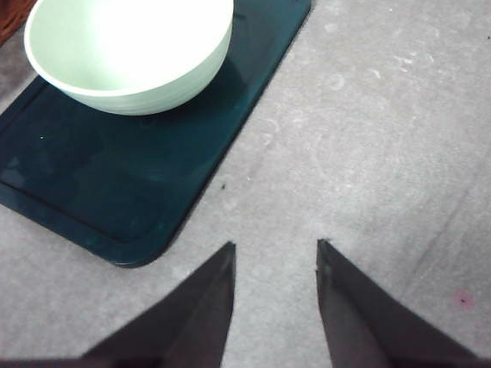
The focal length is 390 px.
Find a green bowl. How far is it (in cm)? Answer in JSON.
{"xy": [129, 32], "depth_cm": 29.6}
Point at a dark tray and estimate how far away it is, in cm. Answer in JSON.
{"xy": [95, 188], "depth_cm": 25.8}
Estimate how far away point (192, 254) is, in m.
0.24
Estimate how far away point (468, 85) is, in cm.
28.9
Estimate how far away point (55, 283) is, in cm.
23.4
